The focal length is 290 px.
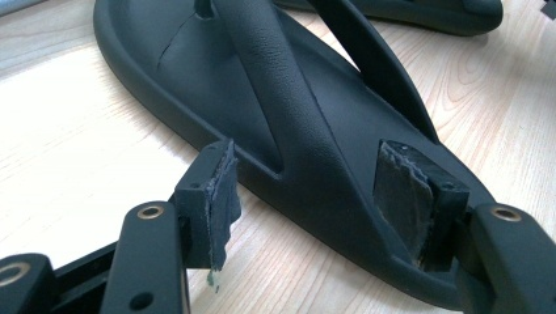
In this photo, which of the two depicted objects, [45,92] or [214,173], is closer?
[214,173]

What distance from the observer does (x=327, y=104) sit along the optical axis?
0.17m

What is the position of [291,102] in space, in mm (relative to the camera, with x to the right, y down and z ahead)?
(6, -24, 123)

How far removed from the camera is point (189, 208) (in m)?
0.07

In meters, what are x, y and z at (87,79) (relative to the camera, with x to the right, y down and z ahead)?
(-0.107, -0.044, 0.158)

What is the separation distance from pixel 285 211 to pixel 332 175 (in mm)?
31

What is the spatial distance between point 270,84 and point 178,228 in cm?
7.9

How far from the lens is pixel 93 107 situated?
151 millimetres

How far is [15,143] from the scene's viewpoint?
13.4 centimetres

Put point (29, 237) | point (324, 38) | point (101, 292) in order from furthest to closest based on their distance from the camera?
1. point (324, 38)
2. point (29, 237)
3. point (101, 292)

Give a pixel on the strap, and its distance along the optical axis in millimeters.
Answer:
[276,79], 125 millimeters

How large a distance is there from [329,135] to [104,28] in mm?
137

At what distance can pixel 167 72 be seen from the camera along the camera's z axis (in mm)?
153

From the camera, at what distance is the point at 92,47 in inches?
6.59

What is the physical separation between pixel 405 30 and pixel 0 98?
0.30m

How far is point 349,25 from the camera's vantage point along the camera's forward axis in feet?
0.52

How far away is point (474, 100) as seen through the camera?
0.798ft

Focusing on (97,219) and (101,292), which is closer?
(101,292)
